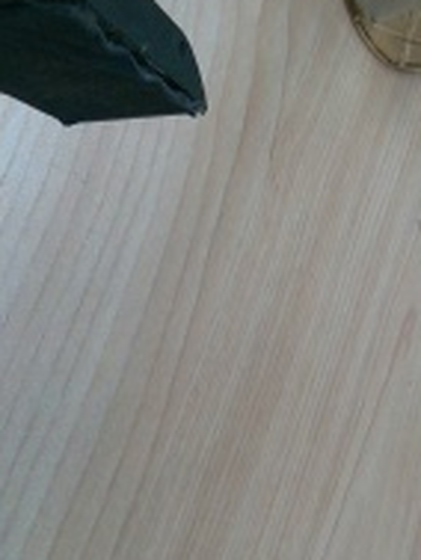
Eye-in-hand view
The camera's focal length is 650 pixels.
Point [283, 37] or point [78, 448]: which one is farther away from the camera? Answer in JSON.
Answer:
{"estimate": "point [283, 37]"}
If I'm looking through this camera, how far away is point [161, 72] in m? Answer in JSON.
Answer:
{"estimate_m": 0.083}
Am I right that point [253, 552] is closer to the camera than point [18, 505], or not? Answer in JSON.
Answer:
{"estimate": false}
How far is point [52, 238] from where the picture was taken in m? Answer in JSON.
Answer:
{"estimate_m": 0.170}
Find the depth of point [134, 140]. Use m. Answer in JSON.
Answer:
{"estimate_m": 0.186}
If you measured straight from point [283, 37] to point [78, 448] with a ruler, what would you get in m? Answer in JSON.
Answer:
{"estimate_m": 0.151}
